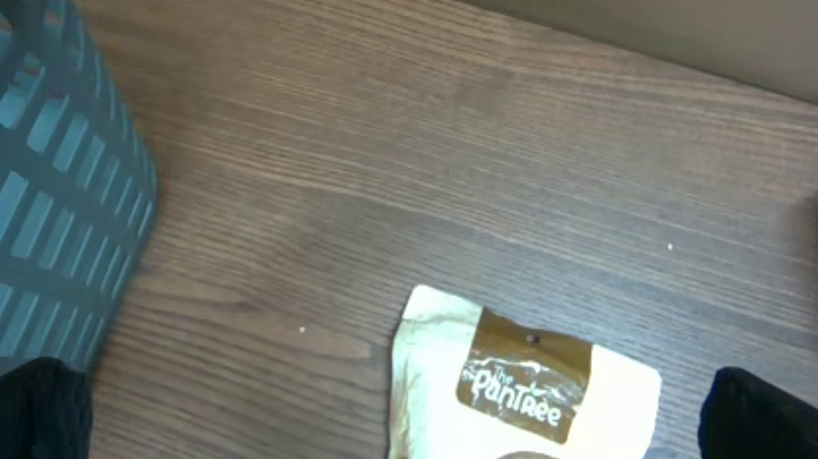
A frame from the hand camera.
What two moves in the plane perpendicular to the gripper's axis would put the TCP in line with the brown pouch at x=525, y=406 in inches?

right: 3.0 and down: 8.0

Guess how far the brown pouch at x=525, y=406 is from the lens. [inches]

14.0

